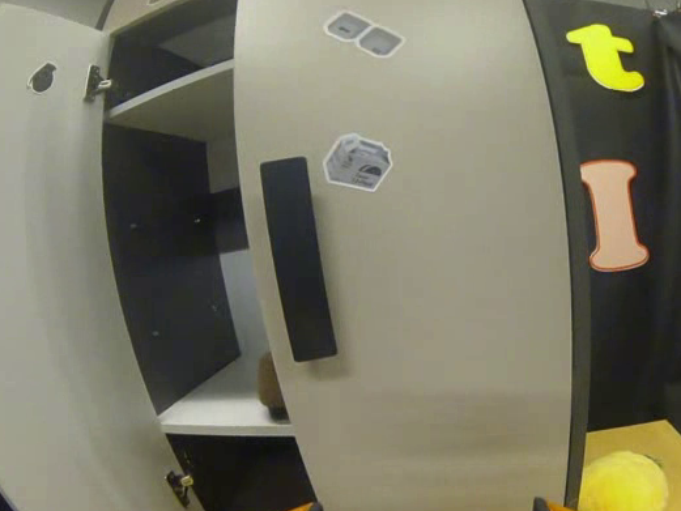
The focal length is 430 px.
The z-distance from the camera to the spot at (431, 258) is 31 centimetres.
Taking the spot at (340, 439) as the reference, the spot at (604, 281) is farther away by 53 centimetres.
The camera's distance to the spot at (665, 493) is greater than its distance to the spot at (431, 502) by 7 centimetres.
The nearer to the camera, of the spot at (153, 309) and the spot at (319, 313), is the spot at (319, 313).
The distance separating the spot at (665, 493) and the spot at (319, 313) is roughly 61 centimetres.
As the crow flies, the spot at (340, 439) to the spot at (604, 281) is 82 centimetres.
